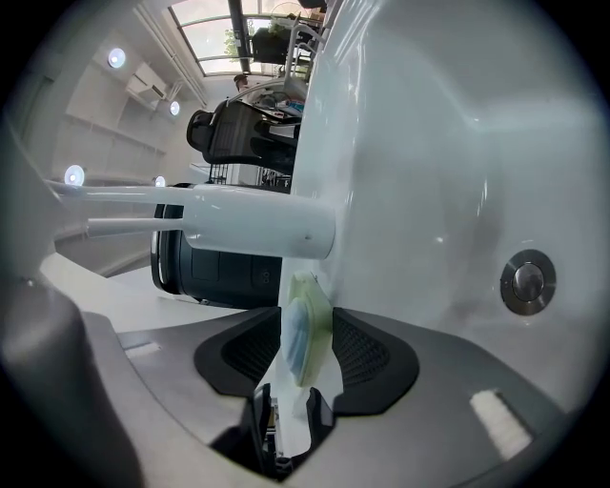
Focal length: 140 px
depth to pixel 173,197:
9 cm.
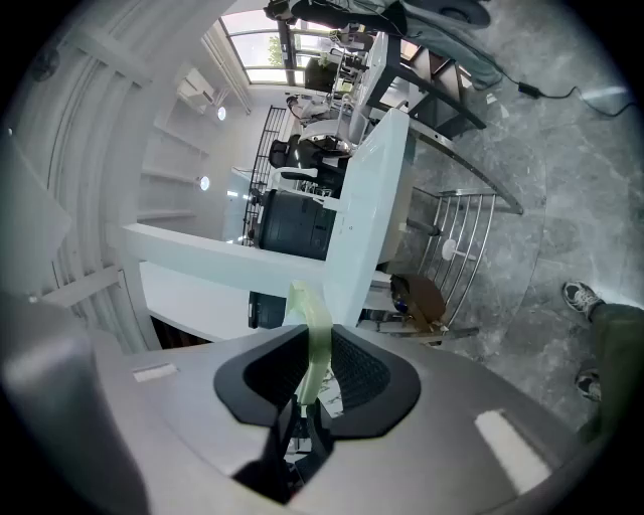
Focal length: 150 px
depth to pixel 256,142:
471 cm.
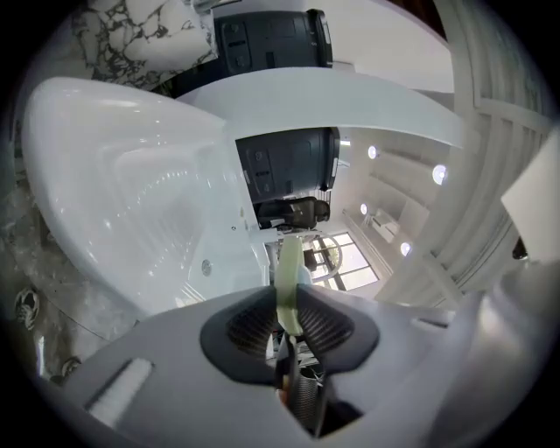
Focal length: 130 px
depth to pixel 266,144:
66 cm.
